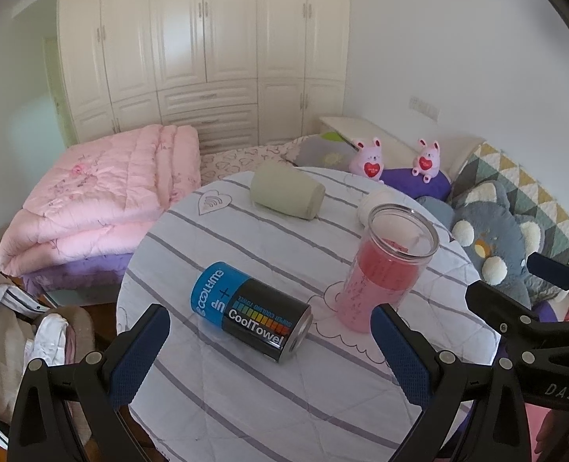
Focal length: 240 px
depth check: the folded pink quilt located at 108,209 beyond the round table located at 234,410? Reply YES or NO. YES.
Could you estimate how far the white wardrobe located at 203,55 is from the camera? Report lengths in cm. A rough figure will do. 140 cm.
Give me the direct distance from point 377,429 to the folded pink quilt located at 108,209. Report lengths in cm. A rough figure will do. 89 cm.
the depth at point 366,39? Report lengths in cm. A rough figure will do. 137 cm.
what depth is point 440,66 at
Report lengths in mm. 912 mm.
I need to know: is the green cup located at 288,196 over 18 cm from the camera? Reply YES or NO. YES.
